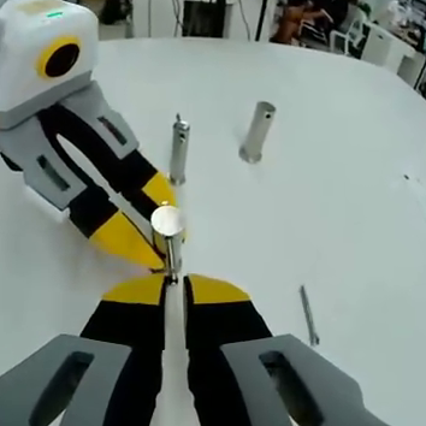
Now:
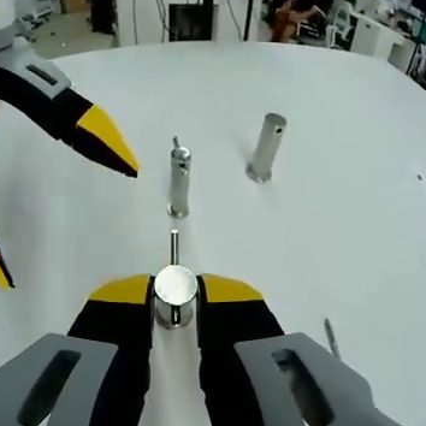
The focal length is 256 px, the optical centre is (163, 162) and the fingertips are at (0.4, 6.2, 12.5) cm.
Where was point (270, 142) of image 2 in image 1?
[260, 127]
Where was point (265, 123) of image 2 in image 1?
[257, 110]
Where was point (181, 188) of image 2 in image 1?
[180, 157]
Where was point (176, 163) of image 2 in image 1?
[177, 133]
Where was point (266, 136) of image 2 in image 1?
[257, 121]
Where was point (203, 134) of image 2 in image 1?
[205, 117]
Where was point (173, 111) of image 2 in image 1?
[180, 97]
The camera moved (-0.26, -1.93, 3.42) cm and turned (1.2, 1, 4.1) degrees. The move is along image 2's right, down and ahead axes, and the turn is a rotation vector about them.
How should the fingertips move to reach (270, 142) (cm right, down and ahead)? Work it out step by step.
In image 1: (260, 127)
Lens distortion: small
Without the rotation = (260, 127) rotated by (-1.2, -1, -4.1) degrees = (252, 126)
Shift in x = 252 - 270 = -18 px
Pixels from centre = 252 - 163 = 89 px
Depth = (focal length · move right - pixels from centre · move ahead) / shift = (256 · (-0.26) - 89 · 3.42) / (-18) = (-66.56 - 304.38) / (-18) = -370.94 / (-18) = 20.6 cm
Right of the camera ≈ 9.2 cm
Down from the camera ≈ -1.7 cm
Offset = (right, down, depth) - fingertips = (9.2, -1.7, 20.6) - (0.4, 6.2, 12.5) = (8.8, -7.9, 8.1) cm
Would the fingertips close on that exact spot? no
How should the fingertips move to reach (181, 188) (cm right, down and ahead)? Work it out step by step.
In image 1: (180, 157)
Lens distortion: small
Without the rotation = (180, 157) rotated by (-1.2, -1, -4.1) degrees = (175, 161)
Shift in y = 161 - 188 = -27 px
Pixels from centre = 161 - 162 = -1 px
Depth = (focal length · move down - pixels from centre · move ahead) / shift = (256 · (-1.93) - (-1) · 3.42) / (-27) = (-494.08 - (-3.42)) / (-27) = -490.66 / (-27) = 18.2 cm
Right of the camera = (x - centre x) · depth / focal length = (181 - 163) · 18.2 / 256 = 1.3 cm
Down from the camera = (y - centre y) · depth / focal length = (188 - 162) · 18.2 / 256 = 1.8 cm
Offset = (right, down, depth) - fingertips = (1.3, 1.8, 18.2) - (0.4, 6.2, 12.5) = (0.9, -4.4, 5.7) cm
Would the fingertips close on that exact spot? no
